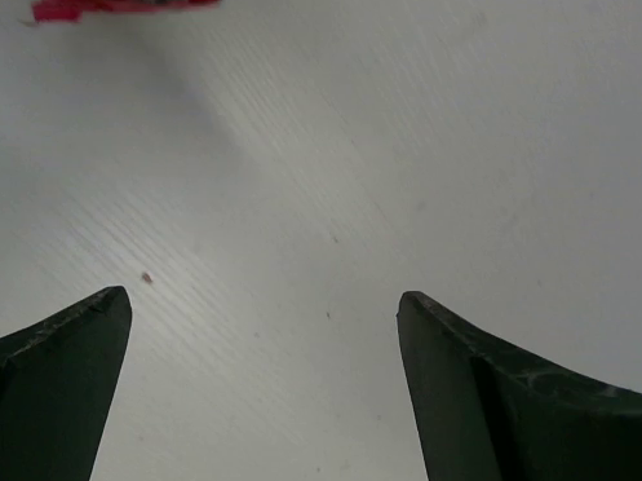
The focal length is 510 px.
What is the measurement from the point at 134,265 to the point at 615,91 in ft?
0.941

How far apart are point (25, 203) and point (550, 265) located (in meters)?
0.311

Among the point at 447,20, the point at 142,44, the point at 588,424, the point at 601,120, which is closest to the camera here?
the point at 588,424

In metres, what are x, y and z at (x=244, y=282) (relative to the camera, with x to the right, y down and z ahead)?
(-0.041, 0.023, 0.271)

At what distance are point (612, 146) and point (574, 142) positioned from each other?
0.030 m

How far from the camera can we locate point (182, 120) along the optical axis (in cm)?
22.9

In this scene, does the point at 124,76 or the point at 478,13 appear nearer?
the point at 124,76

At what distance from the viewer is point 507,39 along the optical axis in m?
0.269

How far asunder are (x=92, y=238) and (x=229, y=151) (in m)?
0.078

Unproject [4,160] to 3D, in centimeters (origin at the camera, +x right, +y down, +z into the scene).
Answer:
(-13.7, -3.5, 20.9)

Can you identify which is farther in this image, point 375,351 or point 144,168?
point 375,351

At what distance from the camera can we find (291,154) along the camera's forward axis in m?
0.253

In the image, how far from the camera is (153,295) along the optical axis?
0.256 metres

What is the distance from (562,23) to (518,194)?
0.308ft

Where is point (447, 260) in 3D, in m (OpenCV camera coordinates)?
(0.076, 0.012, 0.312)

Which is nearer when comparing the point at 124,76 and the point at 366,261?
the point at 124,76

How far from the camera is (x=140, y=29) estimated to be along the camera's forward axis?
209 millimetres

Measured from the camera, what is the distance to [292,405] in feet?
1.033

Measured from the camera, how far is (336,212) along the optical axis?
0.899 feet

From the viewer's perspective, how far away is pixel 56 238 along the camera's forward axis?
0.229 m

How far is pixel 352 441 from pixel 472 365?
10.84 inches

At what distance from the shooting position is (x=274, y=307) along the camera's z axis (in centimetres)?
28.3

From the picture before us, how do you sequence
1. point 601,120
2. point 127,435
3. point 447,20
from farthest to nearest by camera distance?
point 601,120, point 127,435, point 447,20
